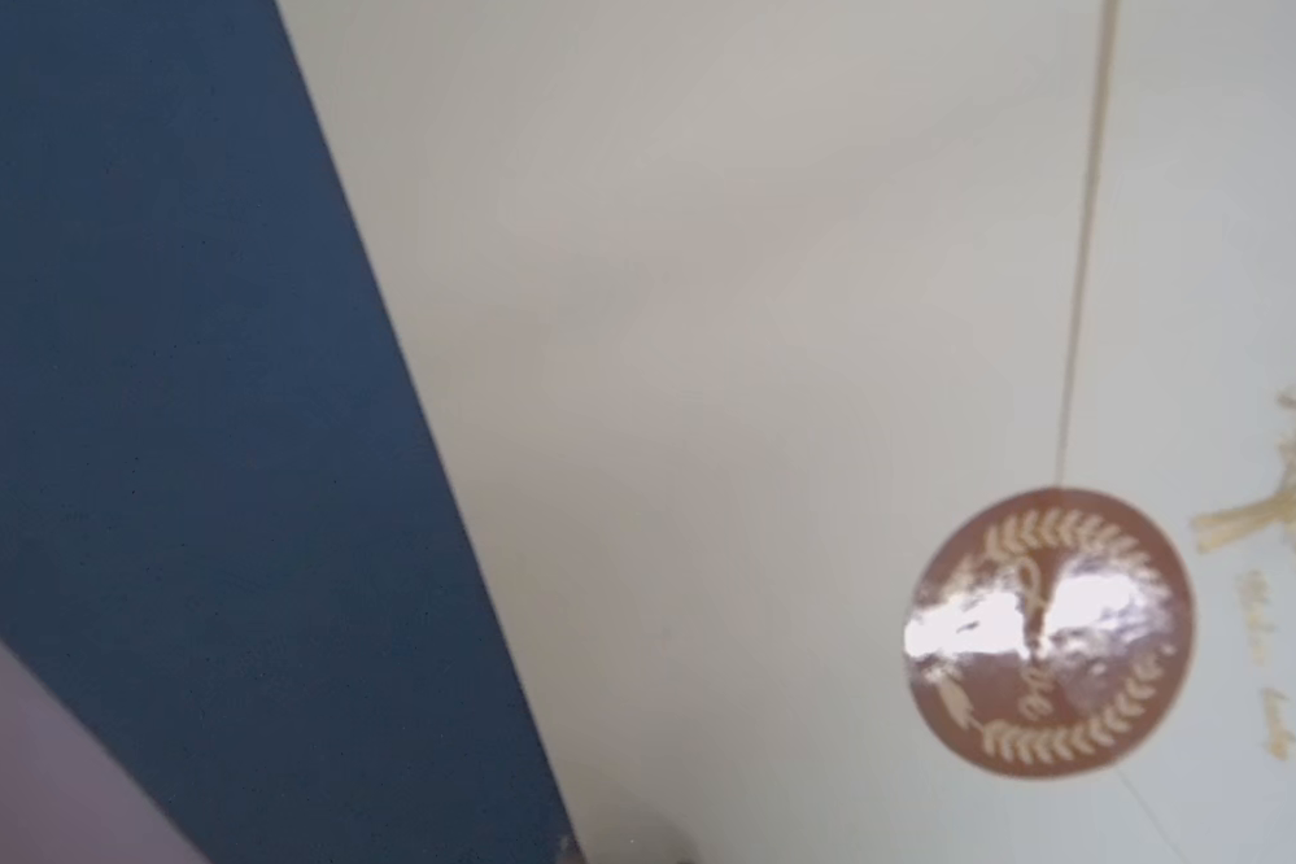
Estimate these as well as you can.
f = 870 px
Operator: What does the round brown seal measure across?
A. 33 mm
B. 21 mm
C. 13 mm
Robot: A.
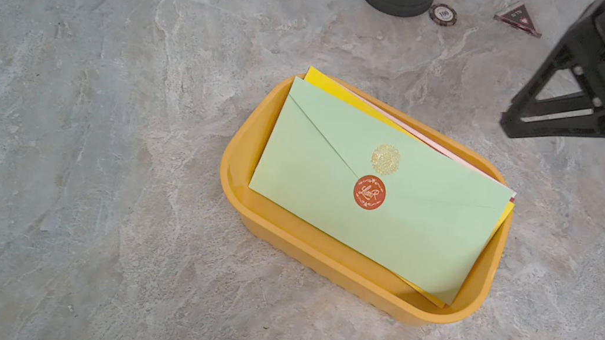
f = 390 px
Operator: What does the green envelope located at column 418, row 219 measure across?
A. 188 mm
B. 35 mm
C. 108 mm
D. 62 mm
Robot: C.
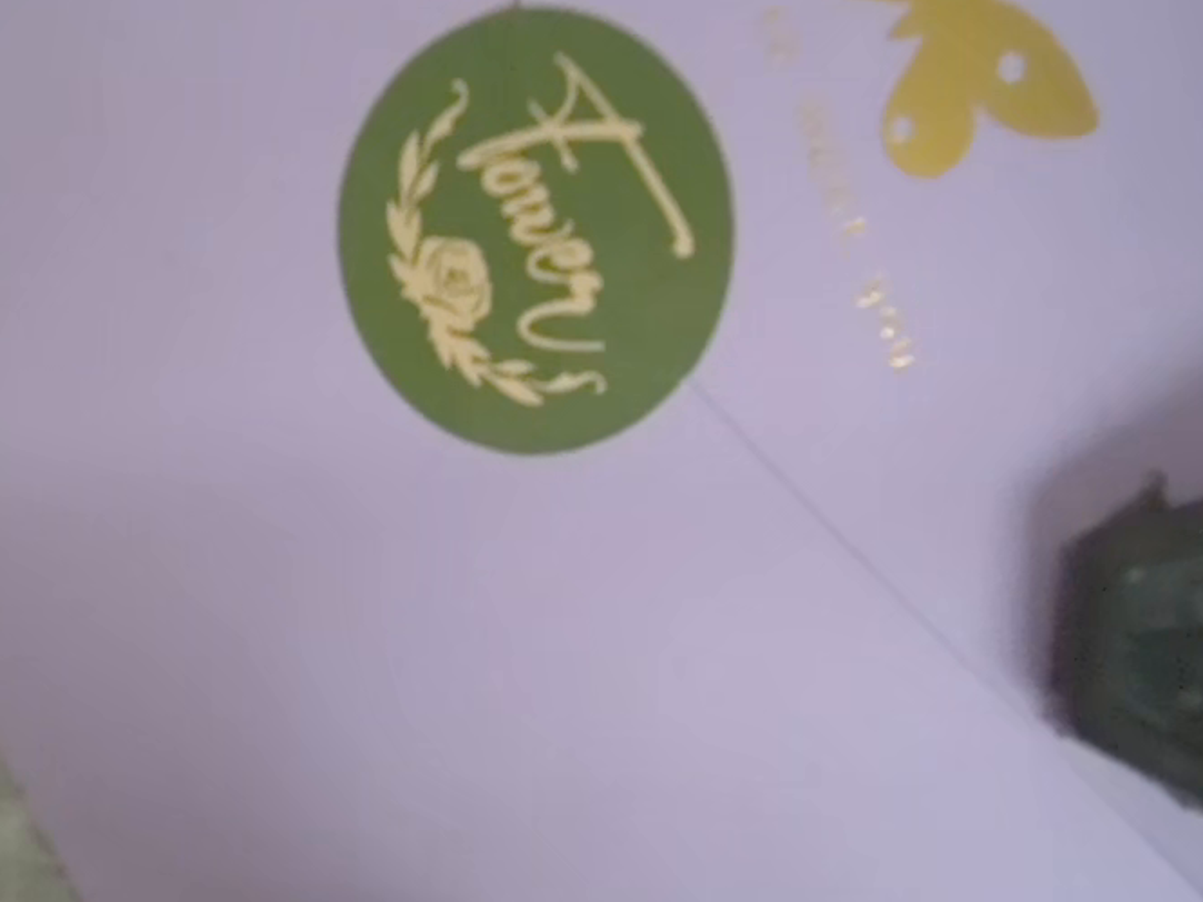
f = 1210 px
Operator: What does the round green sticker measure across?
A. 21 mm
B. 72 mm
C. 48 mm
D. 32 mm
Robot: D.
